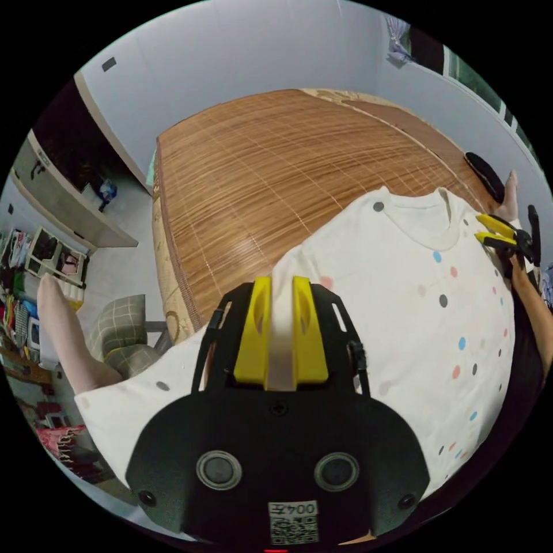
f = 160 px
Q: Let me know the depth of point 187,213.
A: Roughly 26.0 cm.
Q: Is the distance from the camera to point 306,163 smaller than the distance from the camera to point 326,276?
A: No.
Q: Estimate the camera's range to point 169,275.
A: Roughly 23.0 cm.
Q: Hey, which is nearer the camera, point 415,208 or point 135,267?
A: Point 415,208.
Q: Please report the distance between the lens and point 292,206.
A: Roughly 25.0 cm.
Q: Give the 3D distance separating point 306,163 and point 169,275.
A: Roughly 34.1 cm.
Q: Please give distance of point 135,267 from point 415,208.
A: Roughly 169.6 cm.
